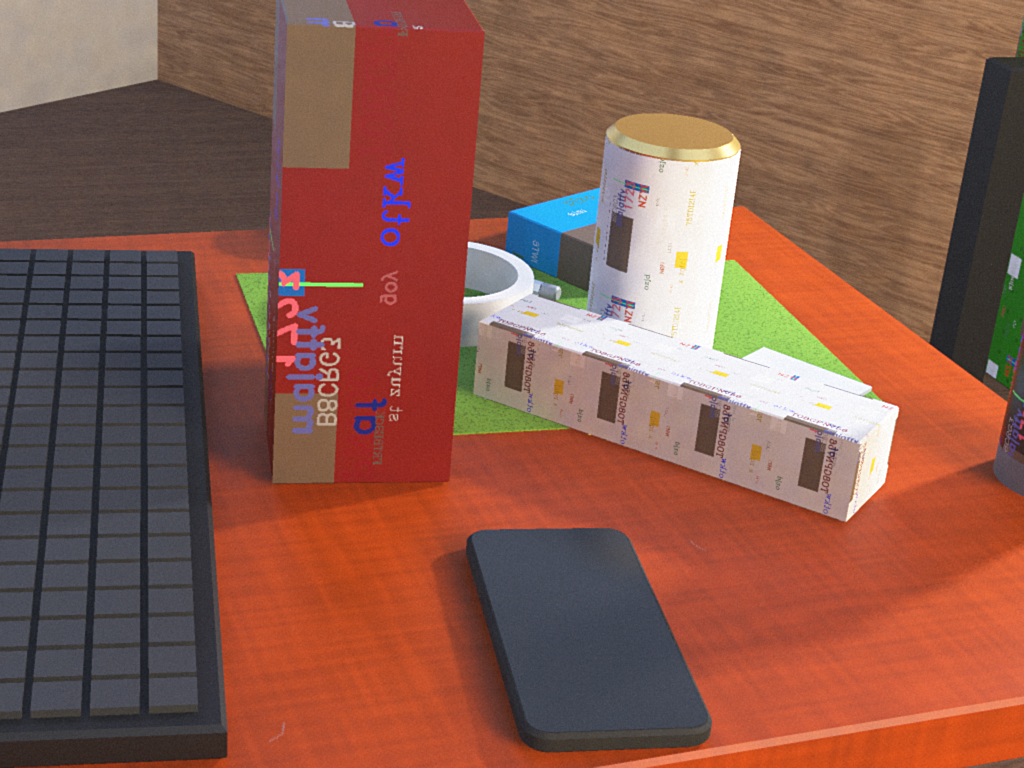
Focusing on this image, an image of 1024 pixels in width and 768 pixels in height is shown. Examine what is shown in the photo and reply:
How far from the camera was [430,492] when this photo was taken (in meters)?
0.779

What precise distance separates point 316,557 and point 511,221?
1.180ft

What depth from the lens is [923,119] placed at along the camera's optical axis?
3.241 metres

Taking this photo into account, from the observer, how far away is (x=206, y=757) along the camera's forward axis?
596 millimetres

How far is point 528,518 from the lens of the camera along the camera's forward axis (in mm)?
766

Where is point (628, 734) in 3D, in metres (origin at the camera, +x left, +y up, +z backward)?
(-0.040, -0.121, -0.619)

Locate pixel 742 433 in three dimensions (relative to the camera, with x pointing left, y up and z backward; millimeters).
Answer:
(-102, -22, -797)

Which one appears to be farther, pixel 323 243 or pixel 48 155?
pixel 48 155

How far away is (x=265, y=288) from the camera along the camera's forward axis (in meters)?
0.969

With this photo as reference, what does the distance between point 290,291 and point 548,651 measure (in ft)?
0.614

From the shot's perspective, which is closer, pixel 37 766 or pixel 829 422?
pixel 37 766

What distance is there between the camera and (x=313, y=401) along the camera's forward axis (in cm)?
75.8

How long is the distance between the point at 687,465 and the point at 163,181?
314.2 cm

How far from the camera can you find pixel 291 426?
0.761 meters

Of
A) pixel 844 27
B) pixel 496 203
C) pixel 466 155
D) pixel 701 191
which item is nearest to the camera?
pixel 466 155

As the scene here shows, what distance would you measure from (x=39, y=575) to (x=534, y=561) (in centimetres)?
19.1

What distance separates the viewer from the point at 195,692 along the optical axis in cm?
60.3
